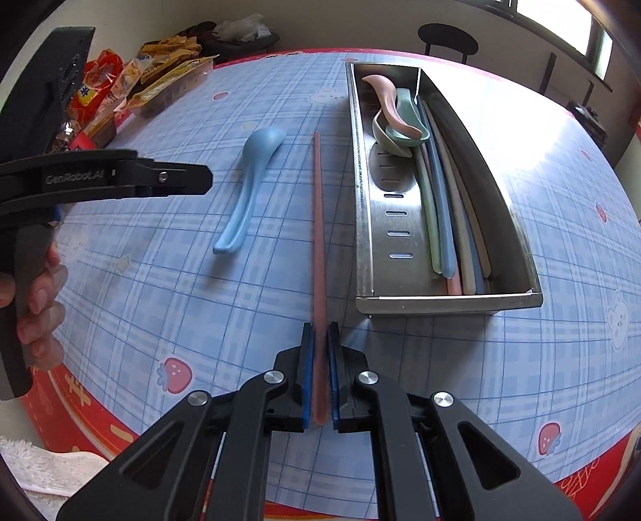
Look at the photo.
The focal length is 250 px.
From the viewpoint of this photo, the spot at pixel (145, 387) is 124 millimetres away.
The steel tray at pixel (363, 209) appears at a camera distance of 115 millimetres.
In this image, the green spoon at pixel (407, 109) is behind the pink chopstick at pixel (319, 225) by roughly 27 millimetres.
Out of the spot at pixel (155, 350) and the blue spoon at pixel (248, 176), the one further from the camera is the blue spoon at pixel (248, 176).
